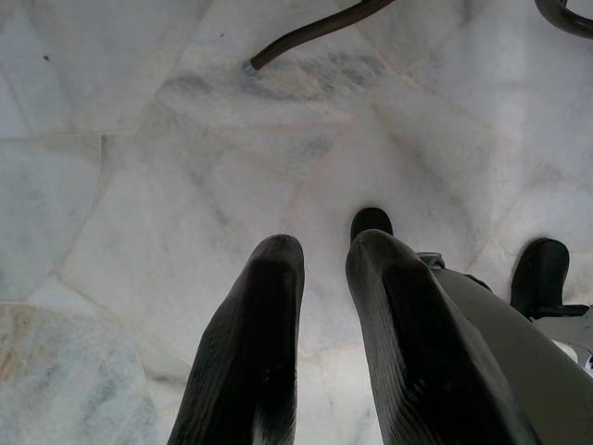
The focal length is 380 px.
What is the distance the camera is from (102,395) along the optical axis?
0.697 m

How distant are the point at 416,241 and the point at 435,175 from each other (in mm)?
118

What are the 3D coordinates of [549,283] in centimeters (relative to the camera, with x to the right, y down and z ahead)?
(40.9, 10.1, 61.2)

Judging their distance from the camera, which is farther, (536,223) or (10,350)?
(10,350)

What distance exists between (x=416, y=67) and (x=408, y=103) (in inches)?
2.53

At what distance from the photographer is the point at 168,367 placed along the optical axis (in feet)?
2.253

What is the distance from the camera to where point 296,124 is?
665 mm

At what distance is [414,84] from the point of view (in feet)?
2.134

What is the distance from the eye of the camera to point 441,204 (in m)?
0.645

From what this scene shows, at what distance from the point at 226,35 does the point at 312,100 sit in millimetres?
196

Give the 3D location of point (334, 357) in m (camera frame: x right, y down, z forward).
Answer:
(0.061, 0.237, 0.657)

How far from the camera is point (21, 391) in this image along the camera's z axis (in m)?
0.709

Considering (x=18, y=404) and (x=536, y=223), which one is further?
(x=18, y=404)

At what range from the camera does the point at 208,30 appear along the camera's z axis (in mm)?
677

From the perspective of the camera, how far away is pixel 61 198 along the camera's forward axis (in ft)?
2.293

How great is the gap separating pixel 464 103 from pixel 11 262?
876 millimetres
